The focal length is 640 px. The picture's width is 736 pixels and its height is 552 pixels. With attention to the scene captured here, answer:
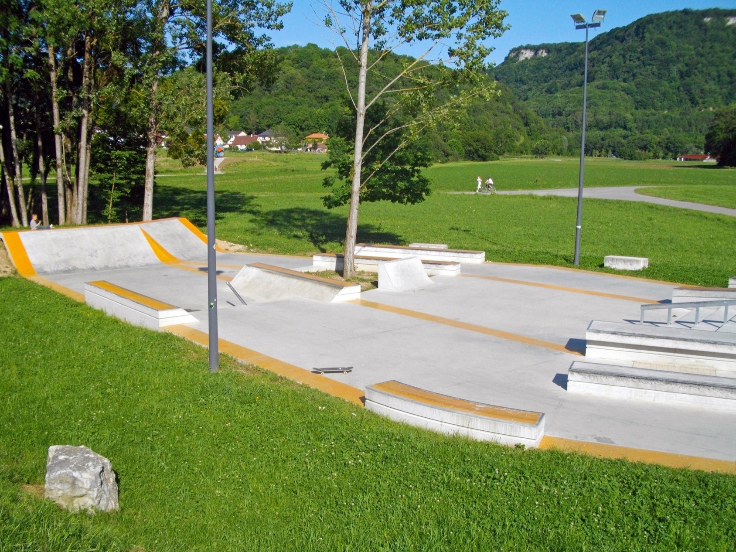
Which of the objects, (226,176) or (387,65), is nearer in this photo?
(387,65)

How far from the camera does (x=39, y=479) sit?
606cm

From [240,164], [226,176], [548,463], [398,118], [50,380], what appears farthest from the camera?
[240,164]

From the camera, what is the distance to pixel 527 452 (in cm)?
659

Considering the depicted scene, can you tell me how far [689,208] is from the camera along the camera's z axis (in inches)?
1405

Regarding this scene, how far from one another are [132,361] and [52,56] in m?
16.0

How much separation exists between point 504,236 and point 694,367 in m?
16.4

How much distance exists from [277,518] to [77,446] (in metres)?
2.44

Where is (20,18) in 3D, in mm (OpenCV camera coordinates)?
(-11369, -8404, 20768)

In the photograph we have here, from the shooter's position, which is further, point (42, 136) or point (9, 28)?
point (42, 136)

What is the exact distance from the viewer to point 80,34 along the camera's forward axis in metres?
22.8

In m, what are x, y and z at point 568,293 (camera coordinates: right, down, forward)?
(4.57, 0.40, 14.87)

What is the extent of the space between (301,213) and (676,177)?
1955 inches

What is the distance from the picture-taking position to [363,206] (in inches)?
1582

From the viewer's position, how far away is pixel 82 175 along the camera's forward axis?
923 inches

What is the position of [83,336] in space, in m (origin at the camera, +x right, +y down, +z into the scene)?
(-4.89, 1.05, 10.95)

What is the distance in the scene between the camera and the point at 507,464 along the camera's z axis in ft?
20.6

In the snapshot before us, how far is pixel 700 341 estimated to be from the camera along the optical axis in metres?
9.28

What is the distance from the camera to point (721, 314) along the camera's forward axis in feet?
40.9

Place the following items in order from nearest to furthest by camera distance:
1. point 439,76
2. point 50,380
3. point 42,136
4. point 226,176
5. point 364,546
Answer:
point 364,546 → point 50,380 → point 439,76 → point 42,136 → point 226,176

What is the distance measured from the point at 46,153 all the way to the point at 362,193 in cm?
1553

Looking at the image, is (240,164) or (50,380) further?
(240,164)

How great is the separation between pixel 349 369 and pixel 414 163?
12111mm
